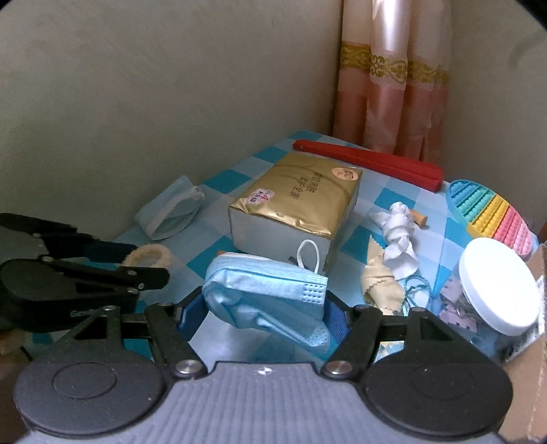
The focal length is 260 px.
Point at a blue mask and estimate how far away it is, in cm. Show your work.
Position in the image: (251, 292)
Opposite edges: (206, 274), (323, 316)
Size in the image = √((323 − 206)² + (316 − 274)²) = 124 px
Actual size ≈ 6.6 cm
Distance from the camera = focal length × actual size ÷ size in the image = 260 × 6.6 ÷ 124 = 13.8 cm
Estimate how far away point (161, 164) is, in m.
0.289
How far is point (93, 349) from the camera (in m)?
0.058
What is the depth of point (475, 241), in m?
0.168
